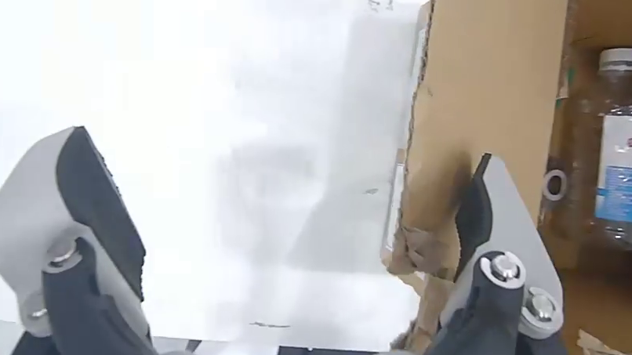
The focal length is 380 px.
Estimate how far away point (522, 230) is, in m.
0.093
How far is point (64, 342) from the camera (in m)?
0.066
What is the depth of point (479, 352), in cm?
6.6
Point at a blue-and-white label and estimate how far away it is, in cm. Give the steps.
Location: (626, 143)
Edge pixels: (620, 221), (630, 116)
Size in pixels = sqrt((630 - 620)^2 + (221 - 116)^2) = 105 px
Physical size: about 8.4 cm
Distance from the camera = focal length * physical size / size in pixels = 380 * 8.4 / 105 = 30.4 cm
